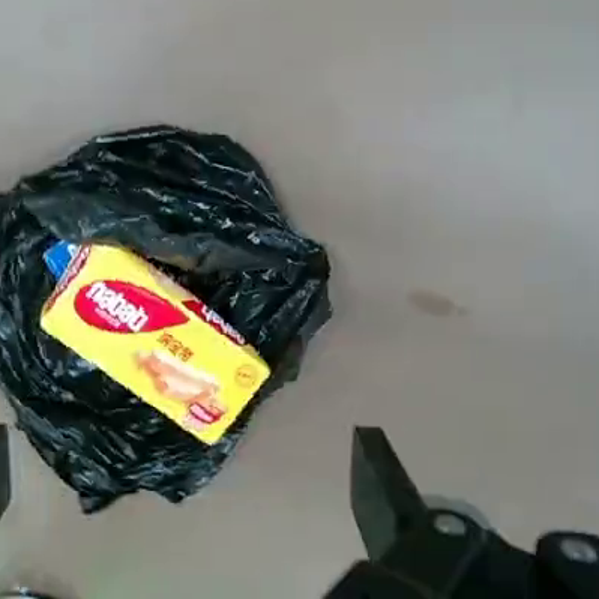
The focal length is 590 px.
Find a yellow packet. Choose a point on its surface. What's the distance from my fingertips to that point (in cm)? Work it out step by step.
Where the fingertips would meet: at (183, 436), depth: about 15.6 cm
Yellow packet: at (159, 346), depth: about 53.3 cm
Forward = object depth - fingertip depth = 53.3 - 15.6 = 37.7 cm
Right of the fingertips: about -4.2 cm
Down from the fingertips: about 4.0 cm
Distance = sqrt(forward^2 + right^2 + down^2) = sqrt(37.7^2 + (-4.2)^2 + 4.0^2) = 38.1 cm
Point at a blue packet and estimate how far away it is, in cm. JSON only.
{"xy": [57, 255], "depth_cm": 54.1}
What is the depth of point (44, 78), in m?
0.558
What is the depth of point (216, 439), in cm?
55.4
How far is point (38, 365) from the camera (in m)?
0.619
